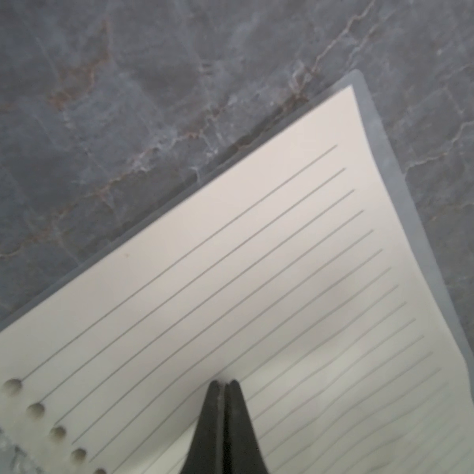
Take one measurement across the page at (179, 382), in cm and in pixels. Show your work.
Real span ≈ 15.9 cm
Edge pixels: (22, 448), (425, 281)
Span in pixels = √((425 − 22)² + (448 − 281)²) = 436 px
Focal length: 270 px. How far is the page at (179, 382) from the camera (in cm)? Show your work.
Depth = focal length × real span / span in pixels = 270 × 15.9 / 436 = 9.8 cm
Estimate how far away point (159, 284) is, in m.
0.088
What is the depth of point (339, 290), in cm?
10.2
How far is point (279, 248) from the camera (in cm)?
9.4
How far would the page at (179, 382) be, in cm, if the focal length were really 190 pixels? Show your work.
Depth = focal length × real span / span in pixels = 190 × 15.9 / 436 = 6.9 cm
